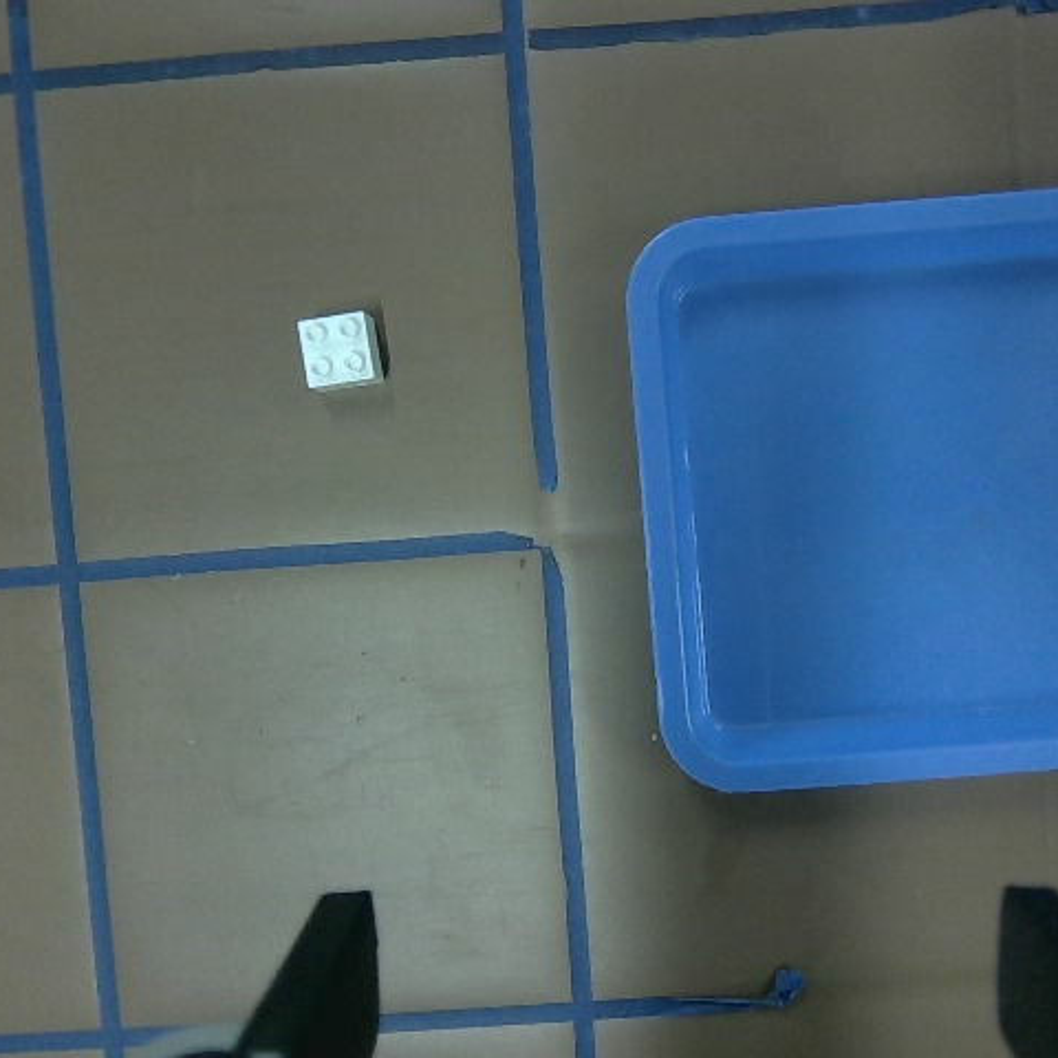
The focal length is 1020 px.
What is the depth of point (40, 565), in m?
0.507
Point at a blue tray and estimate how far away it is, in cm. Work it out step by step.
Position in the image: (977, 450)
Endpoints: (966, 198), (1010, 770)
Size in pixels = √((1010 - 966)² + (770 - 198)²) = 574 px
Physical size ≈ 26.1 cm
Depth = focal length · physical size / size in pixels = 1020 · 26.1 / 574 = 46.4 cm
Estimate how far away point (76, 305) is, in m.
0.501
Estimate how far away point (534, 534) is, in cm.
50.3
